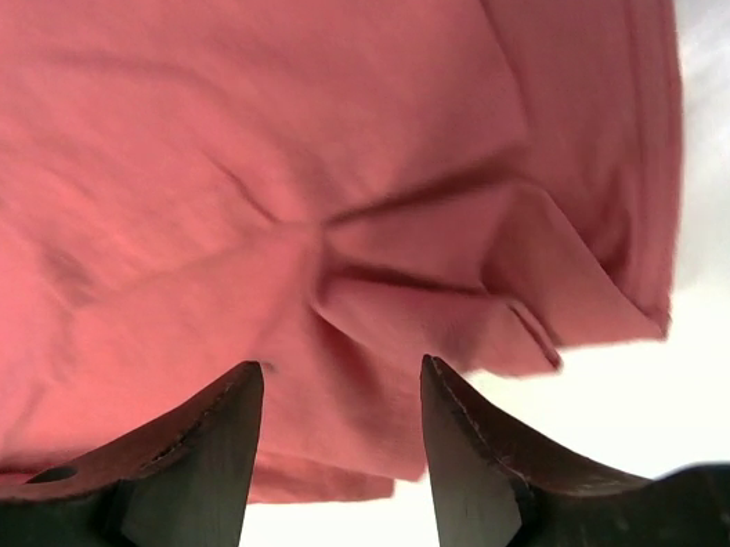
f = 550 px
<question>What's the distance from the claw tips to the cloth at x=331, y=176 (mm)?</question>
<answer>About 59 millimetres.</answer>
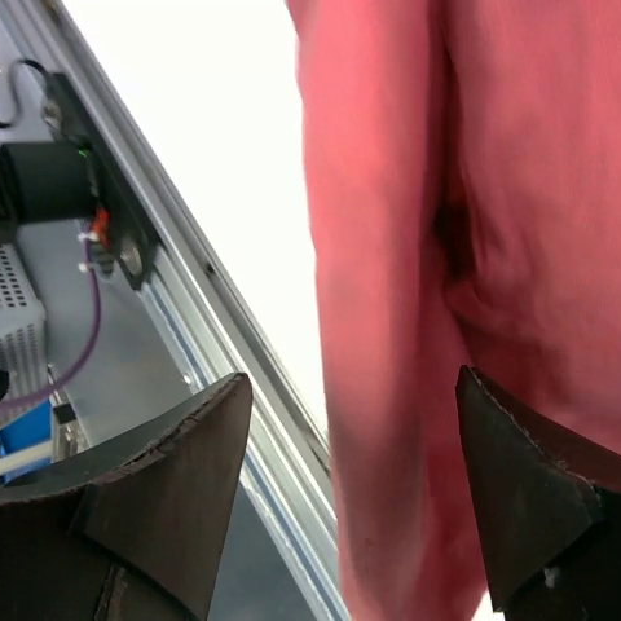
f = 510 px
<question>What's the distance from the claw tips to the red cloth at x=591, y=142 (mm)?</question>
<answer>About 89 millimetres.</answer>
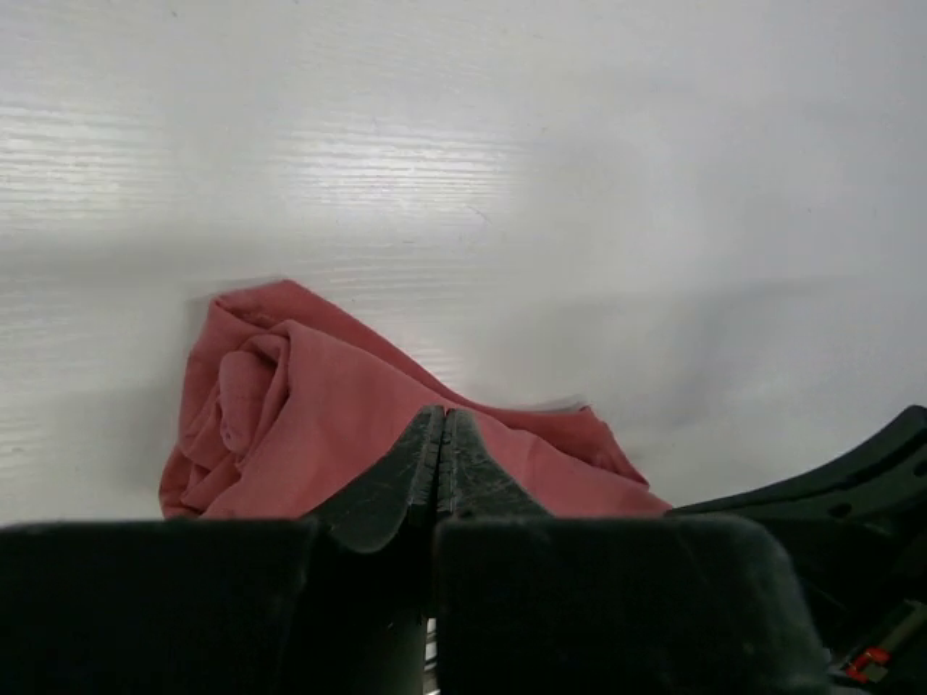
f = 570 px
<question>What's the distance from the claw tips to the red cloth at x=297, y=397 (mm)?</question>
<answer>About 88 millimetres.</answer>
